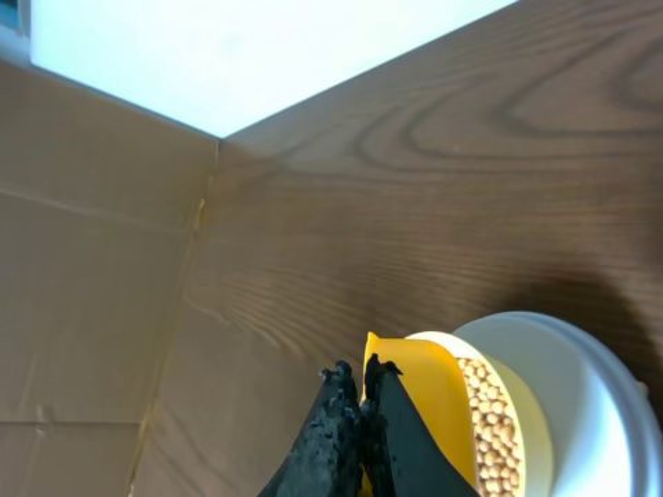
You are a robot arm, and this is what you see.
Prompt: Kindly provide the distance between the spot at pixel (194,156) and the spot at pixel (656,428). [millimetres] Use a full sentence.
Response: A string stretched from the spot at pixel (194,156) to the spot at pixel (656,428) would measure 886 mm.

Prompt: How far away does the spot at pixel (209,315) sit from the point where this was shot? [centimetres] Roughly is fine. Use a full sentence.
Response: The spot at pixel (209,315) sits 76 cm from the camera.

